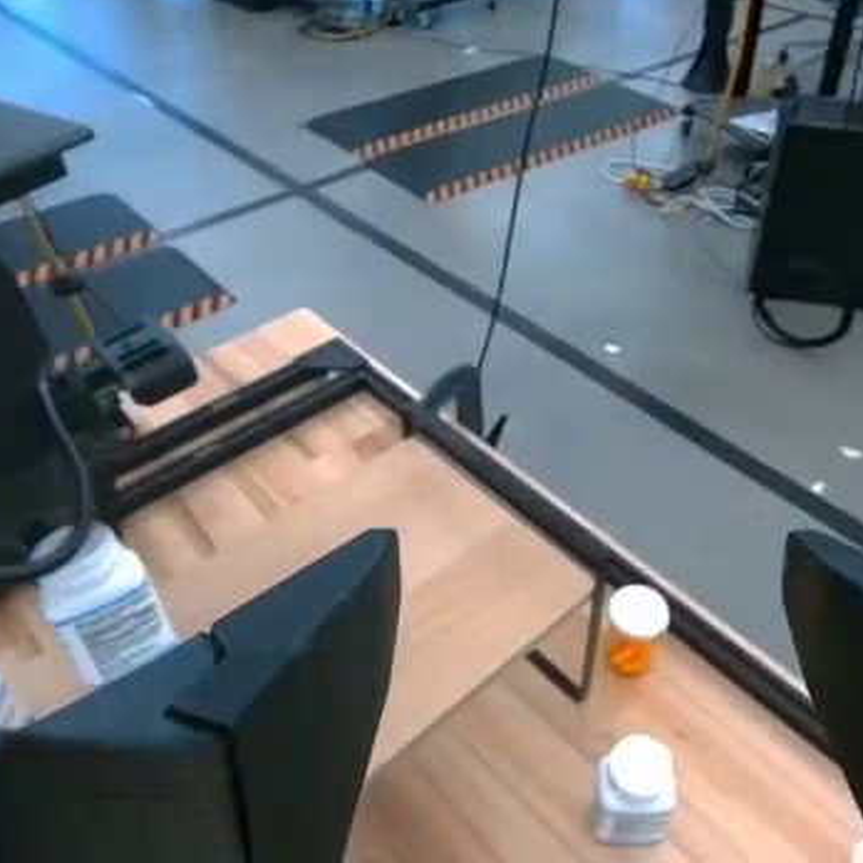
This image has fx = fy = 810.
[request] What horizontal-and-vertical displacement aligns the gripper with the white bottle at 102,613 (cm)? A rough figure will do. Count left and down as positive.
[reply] 22, 18
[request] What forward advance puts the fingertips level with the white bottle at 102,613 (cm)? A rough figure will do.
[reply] 25
